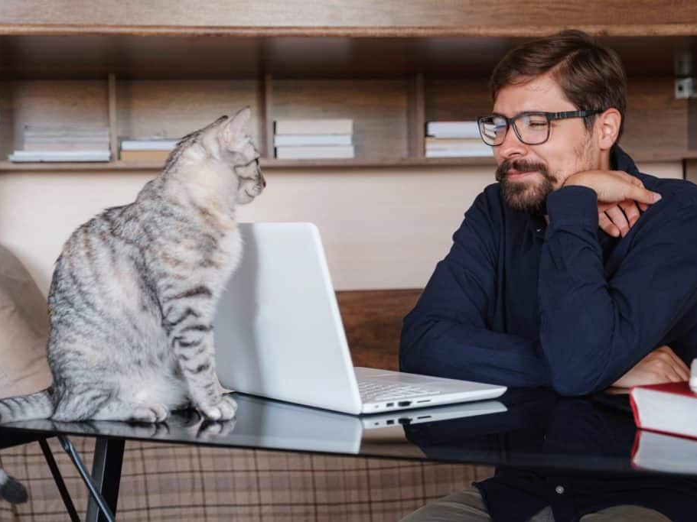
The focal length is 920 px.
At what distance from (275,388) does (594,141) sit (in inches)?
31.5

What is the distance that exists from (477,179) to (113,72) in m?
1.23

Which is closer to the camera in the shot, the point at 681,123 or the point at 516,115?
the point at 516,115

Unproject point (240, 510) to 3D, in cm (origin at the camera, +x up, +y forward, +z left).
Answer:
(-61, 226, 27)

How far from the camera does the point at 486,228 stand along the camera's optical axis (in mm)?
1717

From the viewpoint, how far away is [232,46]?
8.13 ft

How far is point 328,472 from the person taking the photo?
2.30m

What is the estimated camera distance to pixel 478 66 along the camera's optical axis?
113 inches

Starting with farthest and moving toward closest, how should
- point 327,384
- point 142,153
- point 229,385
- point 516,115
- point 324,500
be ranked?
point 142,153 → point 324,500 → point 516,115 → point 229,385 → point 327,384

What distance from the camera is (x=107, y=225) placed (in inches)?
47.5

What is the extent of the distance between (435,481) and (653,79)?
66.4 inches

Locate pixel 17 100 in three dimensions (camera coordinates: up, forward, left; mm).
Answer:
(517, 2975, 1067)

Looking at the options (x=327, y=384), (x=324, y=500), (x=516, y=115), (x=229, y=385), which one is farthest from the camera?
(x=324, y=500)

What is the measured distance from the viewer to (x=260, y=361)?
4.09ft

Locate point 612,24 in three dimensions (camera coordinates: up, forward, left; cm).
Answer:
(63, 243, -70)

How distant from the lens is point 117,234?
119 centimetres

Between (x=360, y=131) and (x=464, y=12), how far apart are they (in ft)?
2.44

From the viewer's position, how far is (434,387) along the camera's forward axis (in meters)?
1.23

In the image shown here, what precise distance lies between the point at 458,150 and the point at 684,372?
1.71 meters

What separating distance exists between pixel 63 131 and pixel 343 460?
4.51 feet

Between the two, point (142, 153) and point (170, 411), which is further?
point (142, 153)

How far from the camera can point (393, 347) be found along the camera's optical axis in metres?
2.97

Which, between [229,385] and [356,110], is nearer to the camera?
[229,385]
